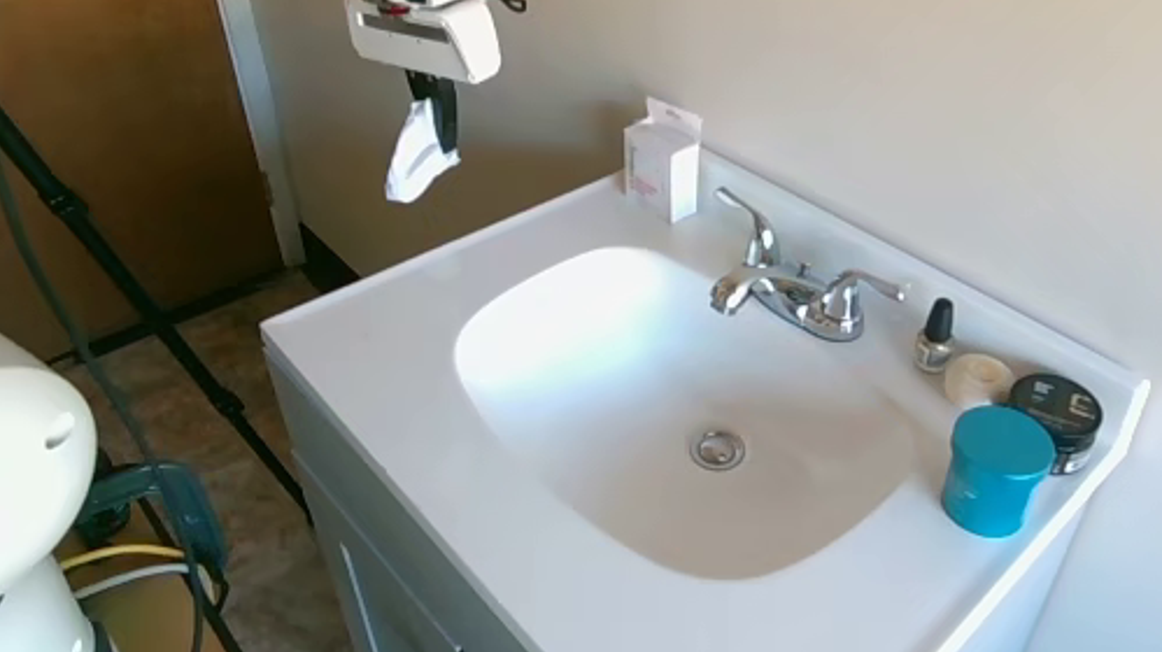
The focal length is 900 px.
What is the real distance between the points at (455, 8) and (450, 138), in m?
0.172
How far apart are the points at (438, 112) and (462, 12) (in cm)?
13.8
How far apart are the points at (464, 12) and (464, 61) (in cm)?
4.5
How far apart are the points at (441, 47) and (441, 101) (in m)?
0.080
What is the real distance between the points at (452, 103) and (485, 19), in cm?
12.7
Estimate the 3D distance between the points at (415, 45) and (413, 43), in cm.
0.4
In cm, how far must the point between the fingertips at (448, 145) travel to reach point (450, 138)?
1.5
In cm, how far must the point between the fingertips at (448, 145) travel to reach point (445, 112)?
4.6
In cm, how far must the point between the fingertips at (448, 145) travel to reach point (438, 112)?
5.0
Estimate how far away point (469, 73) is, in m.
0.870
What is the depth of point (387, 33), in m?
0.925
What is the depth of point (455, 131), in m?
0.981
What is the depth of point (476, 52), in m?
0.863
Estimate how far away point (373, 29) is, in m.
0.937
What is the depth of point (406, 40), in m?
0.911
